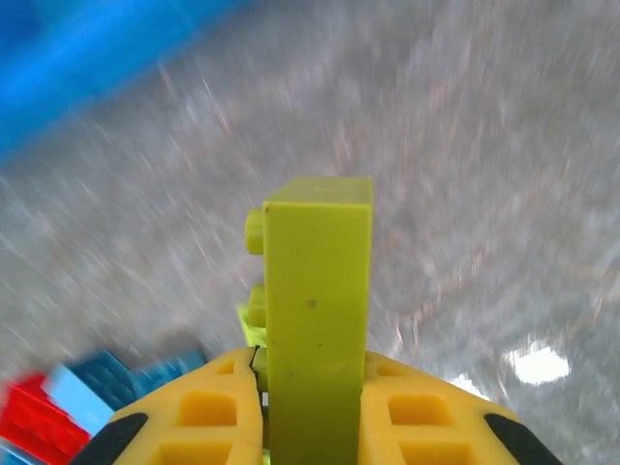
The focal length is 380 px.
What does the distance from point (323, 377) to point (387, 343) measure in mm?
140

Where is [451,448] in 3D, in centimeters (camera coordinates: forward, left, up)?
(5.7, -2.1, -3.3)

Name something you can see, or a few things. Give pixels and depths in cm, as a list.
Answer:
- yellow-green lego (315, 291): 6.6 cm

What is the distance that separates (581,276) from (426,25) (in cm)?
15.0

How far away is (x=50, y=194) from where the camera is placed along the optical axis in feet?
0.796

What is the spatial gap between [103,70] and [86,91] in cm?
1.9

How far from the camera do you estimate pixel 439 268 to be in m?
0.196

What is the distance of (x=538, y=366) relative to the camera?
187mm

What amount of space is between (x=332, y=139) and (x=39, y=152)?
0.193 meters

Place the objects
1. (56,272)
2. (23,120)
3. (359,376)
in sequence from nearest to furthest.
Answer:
1. (359,376)
2. (23,120)
3. (56,272)

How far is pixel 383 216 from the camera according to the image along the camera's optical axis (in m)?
0.202

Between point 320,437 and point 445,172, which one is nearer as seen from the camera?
point 320,437

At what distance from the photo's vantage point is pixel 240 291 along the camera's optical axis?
21.7cm

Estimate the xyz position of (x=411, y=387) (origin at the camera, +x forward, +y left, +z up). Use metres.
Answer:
(0.072, -0.019, -0.030)

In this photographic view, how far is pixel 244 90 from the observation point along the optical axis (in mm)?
218

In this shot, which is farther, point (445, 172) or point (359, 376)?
point (445, 172)

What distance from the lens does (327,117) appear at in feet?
0.685

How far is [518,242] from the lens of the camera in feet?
0.621
